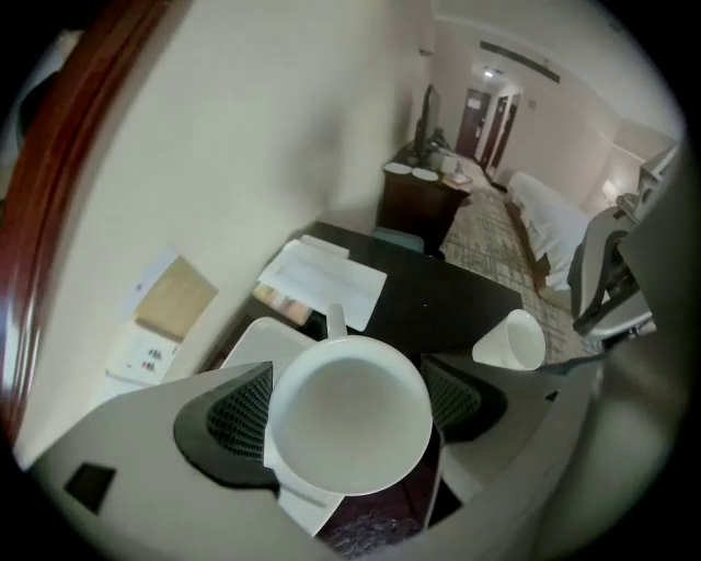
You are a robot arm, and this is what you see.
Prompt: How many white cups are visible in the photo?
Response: There are two white cups visible.

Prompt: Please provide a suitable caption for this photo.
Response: A gripper holds a white cup near a dark table in a room with a bed and a patterned carpet.

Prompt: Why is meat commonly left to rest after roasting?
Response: Resting allows the juices to redistribute, so that less liquid is lost when the meat is carved.

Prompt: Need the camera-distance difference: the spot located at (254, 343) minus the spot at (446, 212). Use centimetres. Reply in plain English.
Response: -61.0 centimetres, approximately.

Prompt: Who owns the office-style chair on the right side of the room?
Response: The photo cannot show this.

